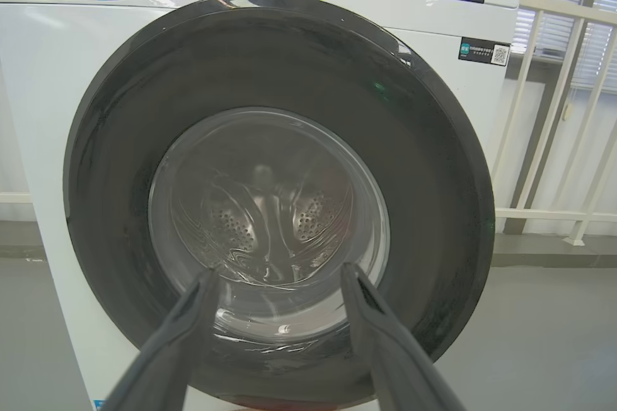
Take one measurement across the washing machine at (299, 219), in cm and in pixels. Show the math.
True span ≈ 49.0 cm
Edges: (37, 219), (494, 219)
Span in the image = 494 − 37 = 457 px
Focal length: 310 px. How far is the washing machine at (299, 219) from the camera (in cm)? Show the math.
Distance = focal length × true span / span in the image = 310 × 49.0 / 457 = 33.2 cm
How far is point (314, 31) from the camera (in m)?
0.239
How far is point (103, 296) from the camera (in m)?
0.374
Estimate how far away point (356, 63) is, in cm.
24.7
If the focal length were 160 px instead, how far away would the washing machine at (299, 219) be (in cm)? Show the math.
Distance = focal length × true span / span in the image = 160 × 49.0 / 457 = 17.2 cm
